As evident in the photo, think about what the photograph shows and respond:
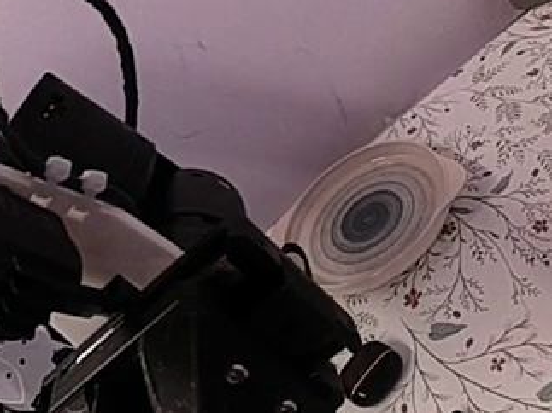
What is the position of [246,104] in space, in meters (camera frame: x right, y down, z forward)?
(-0.034, -0.122, 0.692)

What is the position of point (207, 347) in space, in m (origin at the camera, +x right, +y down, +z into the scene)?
(-0.018, 0.036, 0.146)

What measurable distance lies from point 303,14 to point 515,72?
250mm

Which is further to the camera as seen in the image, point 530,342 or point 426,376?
point 426,376

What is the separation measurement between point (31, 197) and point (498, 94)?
0.552m

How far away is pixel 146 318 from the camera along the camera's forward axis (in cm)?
16.1

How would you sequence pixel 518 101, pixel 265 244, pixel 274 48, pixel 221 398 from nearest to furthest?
pixel 221 398, pixel 265 244, pixel 518 101, pixel 274 48

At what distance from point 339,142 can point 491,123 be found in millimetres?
228

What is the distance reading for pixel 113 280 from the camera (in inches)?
6.84

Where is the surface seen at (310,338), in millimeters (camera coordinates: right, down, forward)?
(11, 42, 181)

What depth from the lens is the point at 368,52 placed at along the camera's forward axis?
70.7 centimetres

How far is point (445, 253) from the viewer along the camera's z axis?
1.631 ft

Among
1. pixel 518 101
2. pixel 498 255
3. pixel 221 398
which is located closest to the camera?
pixel 221 398

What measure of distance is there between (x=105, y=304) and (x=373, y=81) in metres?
0.613

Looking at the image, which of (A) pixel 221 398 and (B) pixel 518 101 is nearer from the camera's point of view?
(A) pixel 221 398

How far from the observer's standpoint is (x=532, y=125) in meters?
0.532

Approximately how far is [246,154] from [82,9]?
0.869ft

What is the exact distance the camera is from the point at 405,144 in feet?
1.976

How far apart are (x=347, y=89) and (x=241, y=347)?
1.981 feet

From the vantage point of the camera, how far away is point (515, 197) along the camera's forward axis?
48.8 cm

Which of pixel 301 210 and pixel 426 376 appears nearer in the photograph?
pixel 426 376

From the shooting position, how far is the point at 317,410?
167 mm

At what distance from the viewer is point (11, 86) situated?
0.594 m
